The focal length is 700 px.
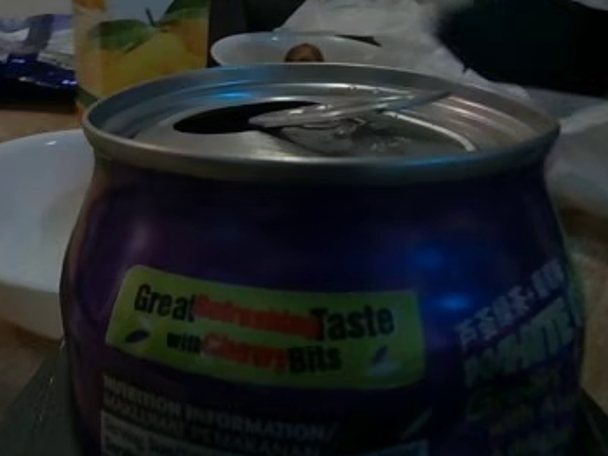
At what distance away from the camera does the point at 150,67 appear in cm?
44.4

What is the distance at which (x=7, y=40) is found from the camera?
0.58 meters

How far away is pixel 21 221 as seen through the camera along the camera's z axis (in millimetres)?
342

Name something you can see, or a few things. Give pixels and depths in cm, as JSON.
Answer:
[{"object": "can", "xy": [323, 368], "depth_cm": 5.7}]

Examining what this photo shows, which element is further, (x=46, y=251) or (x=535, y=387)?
(x=46, y=251)

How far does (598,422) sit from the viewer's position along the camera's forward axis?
0.246 ft

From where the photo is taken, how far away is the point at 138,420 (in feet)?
0.20

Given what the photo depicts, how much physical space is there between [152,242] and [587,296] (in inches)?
14.97

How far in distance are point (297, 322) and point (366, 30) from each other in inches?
18.25

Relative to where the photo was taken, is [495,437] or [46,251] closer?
[495,437]

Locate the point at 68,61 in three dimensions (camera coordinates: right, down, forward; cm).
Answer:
(-19.3, -13.7, 55.4)

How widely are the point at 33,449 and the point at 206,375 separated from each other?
0.88 inches

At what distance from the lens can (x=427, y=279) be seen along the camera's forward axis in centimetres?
5.9

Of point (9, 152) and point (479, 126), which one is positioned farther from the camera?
point (9, 152)

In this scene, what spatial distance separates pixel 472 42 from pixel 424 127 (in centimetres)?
15.3

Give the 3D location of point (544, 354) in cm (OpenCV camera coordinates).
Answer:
(2.1, 1.1, 6.4)

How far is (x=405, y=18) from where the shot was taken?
0.49m

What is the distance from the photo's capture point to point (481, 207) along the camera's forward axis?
0.06 metres
